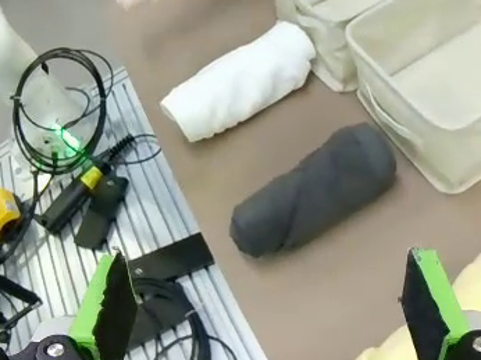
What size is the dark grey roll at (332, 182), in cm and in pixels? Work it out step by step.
Real size ≈ 21.3 cm
Edge pixels: (241, 251), (387, 142)
Apparent size = sqrt((387 - 241)^2 + (251 - 142)^2) = 182 px
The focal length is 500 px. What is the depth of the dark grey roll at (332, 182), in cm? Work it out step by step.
Distance = focal length * real size / apparent size = 500 * 21.3 / 182 = 58.5 cm
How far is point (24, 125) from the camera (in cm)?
92.7
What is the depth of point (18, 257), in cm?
89.2
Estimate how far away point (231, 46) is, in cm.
86.8
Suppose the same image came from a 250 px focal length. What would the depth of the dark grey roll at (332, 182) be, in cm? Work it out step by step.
Distance = focal length * real size / apparent size = 250 * 21.3 / 182 = 29.3 cm
